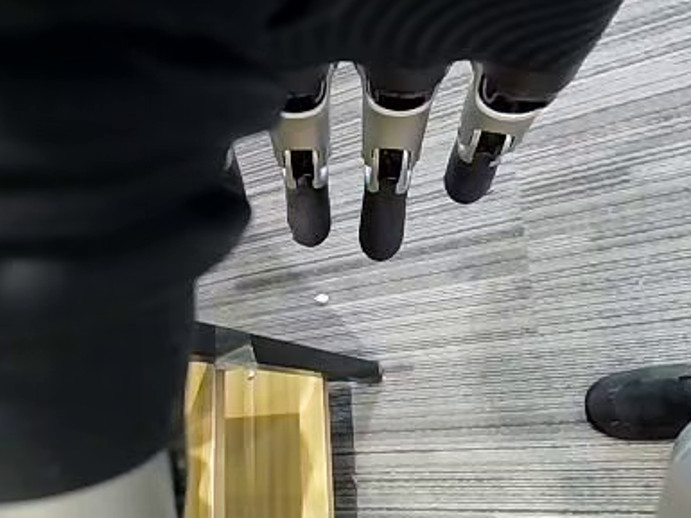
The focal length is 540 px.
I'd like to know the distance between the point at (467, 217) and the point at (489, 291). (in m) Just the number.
0.089
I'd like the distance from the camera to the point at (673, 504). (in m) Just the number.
0.147
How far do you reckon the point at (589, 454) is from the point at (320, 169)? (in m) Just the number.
0.486
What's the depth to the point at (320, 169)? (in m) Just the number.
0.148
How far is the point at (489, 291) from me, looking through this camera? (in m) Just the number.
0.587
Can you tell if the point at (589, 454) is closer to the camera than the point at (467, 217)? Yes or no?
yes
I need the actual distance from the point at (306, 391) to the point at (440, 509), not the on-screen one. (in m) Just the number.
0.190
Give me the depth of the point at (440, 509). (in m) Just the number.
0.564
